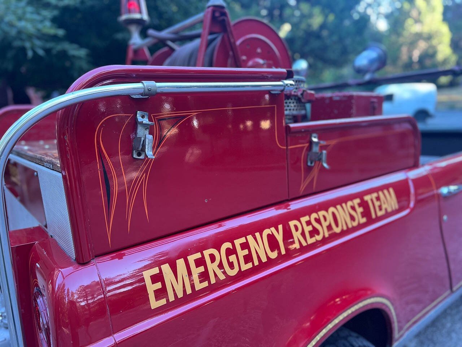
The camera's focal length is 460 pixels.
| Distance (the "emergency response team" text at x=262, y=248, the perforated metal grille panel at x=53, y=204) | 0.7 m |
